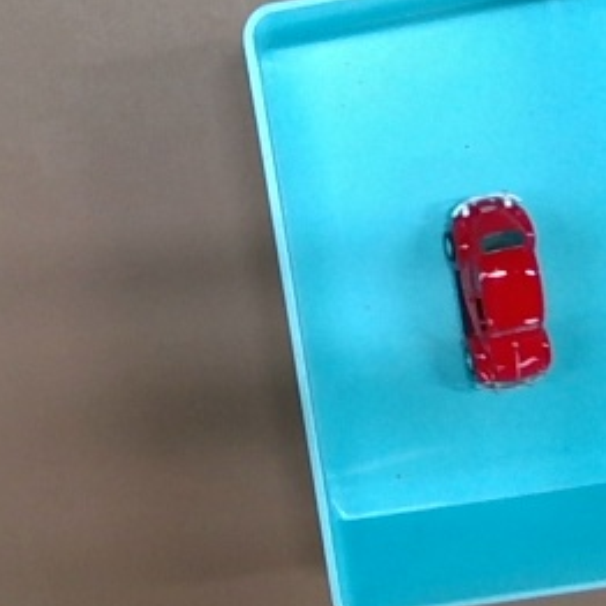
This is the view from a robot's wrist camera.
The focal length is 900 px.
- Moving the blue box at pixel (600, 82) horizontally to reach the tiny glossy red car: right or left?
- left
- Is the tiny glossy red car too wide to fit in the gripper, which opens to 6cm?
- no
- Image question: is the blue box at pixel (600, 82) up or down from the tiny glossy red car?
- up
